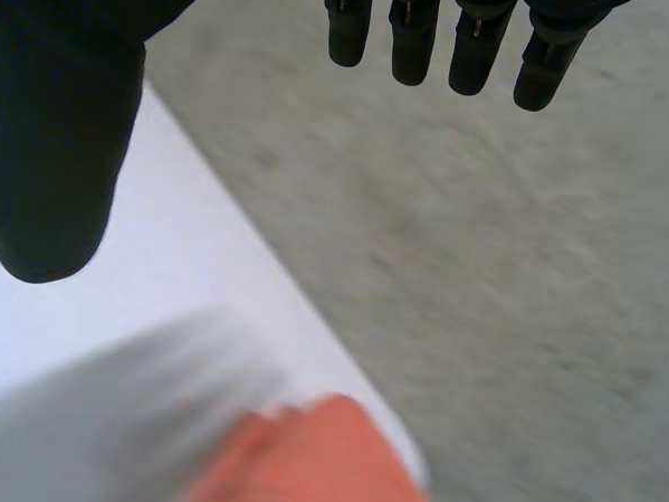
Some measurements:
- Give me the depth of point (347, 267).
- 581 mm from the camera.
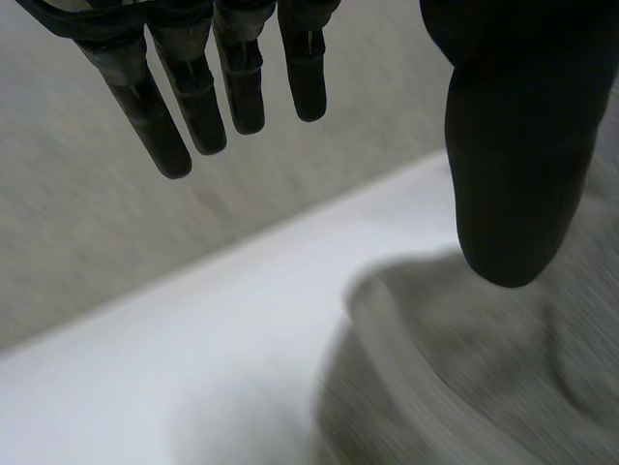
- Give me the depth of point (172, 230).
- 702 mm from the camera.
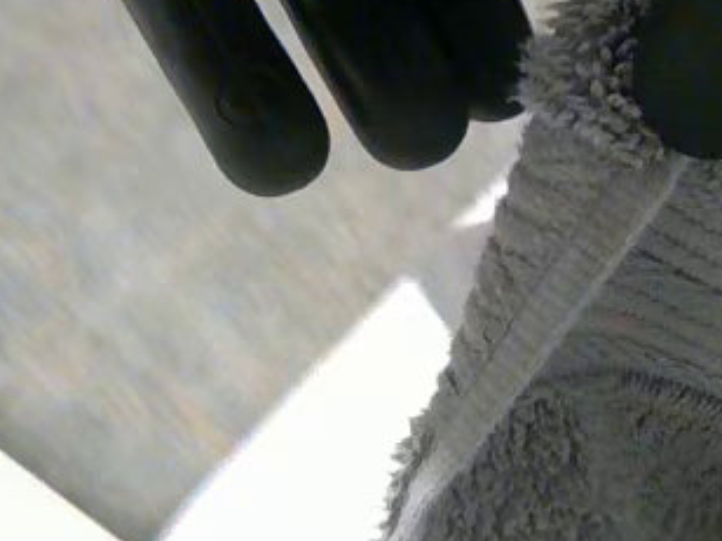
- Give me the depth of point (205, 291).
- 640 mm from the camera.
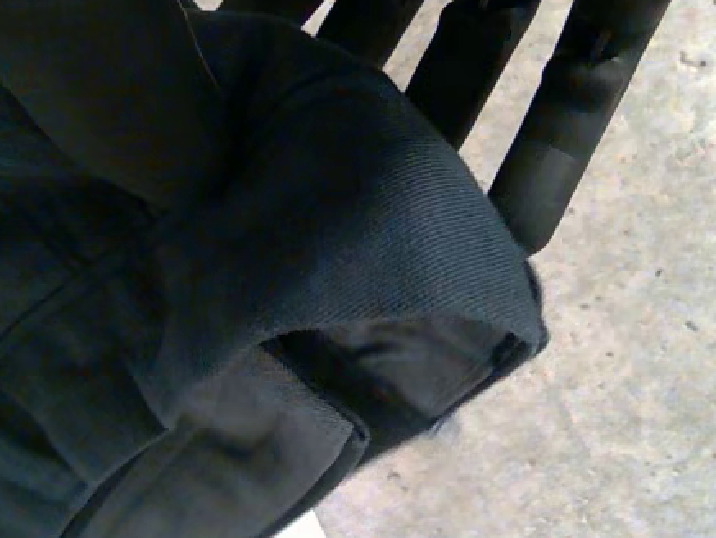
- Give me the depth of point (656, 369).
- 642 mm from the camera.
